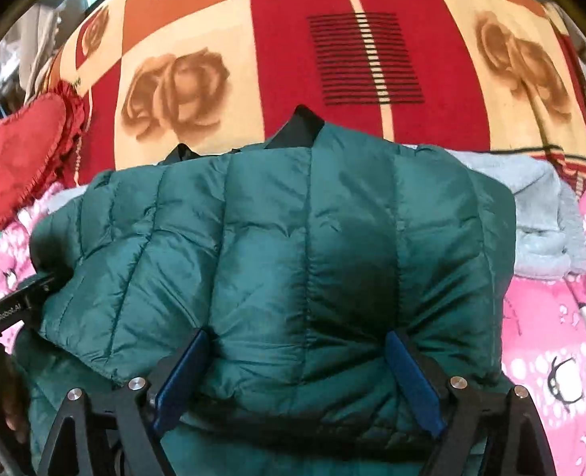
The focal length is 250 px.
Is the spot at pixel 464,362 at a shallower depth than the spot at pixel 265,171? Yep
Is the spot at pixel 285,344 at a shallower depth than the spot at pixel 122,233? Yep
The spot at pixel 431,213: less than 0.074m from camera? Nope
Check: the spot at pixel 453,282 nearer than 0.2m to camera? Yep
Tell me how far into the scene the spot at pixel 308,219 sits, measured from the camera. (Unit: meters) Roughly 0.118m from the viewpoint.
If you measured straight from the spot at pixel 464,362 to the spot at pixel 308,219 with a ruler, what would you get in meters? Close to 0.103m.
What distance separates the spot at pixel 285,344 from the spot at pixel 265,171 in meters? About 0.093m.
